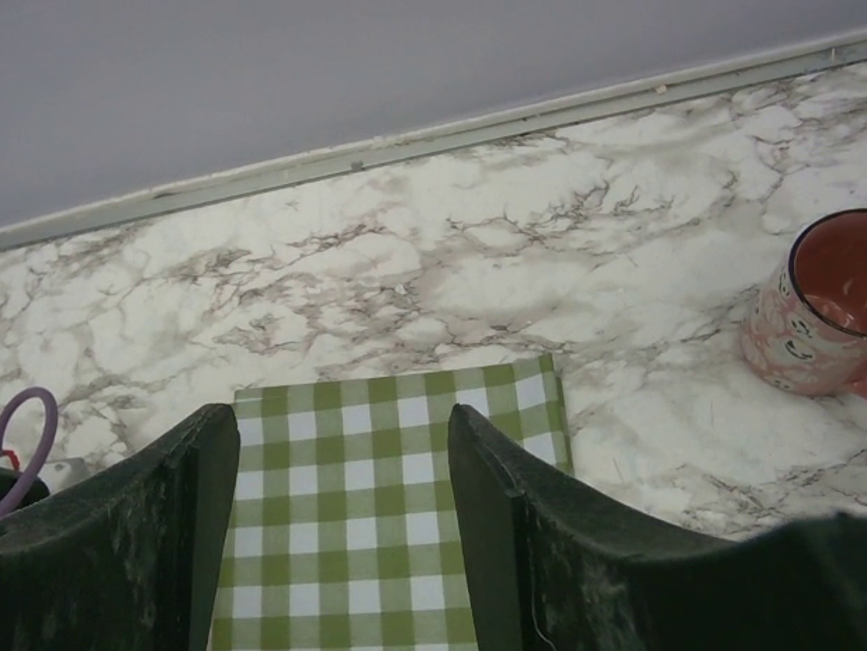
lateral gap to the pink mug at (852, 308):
Right: 347mm.
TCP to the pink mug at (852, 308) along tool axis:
205mm.
